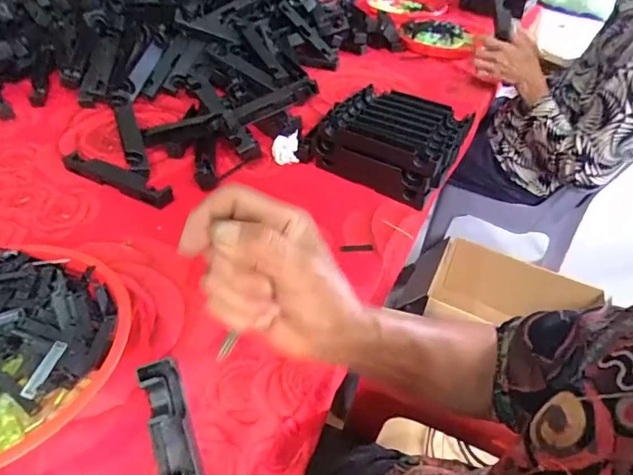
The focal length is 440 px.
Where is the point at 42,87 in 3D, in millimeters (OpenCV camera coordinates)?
(-551, -303, 896)

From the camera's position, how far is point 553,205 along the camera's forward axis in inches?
39.32

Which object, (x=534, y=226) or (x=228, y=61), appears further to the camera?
(x=534, y=226)

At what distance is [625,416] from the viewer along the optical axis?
0.747 ft

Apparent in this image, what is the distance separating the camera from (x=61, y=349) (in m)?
0.37

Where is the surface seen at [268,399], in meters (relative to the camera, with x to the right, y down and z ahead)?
(-0.046, 0.157, 0.430)

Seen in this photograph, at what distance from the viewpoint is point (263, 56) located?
913mm

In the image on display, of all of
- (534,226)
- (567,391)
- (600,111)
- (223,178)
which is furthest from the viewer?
(534,226)

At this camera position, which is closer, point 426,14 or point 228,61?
point 228,61

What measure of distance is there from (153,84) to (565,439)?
0.93 meters

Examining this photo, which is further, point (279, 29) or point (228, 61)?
point (279, 29)

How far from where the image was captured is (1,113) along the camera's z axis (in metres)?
0.82

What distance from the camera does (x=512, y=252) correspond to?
1.12m

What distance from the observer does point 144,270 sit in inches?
22.06

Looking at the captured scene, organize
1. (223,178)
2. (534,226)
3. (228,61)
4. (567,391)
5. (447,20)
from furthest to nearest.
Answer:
1. (447,20)
2. (534,226)
3. (228,61)
4. (223,178)
5. (567,391)

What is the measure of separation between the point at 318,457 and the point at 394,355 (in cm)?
26.1

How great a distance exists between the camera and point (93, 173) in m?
0.69

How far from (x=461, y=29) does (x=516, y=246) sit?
63.9cm

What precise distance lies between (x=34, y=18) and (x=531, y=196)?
1.23m

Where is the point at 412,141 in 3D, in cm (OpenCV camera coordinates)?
(14.6, -14.6, 67.6)

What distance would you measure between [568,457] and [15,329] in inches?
16.13

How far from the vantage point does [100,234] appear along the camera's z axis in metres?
0.61

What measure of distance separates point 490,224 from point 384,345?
0.89 meters
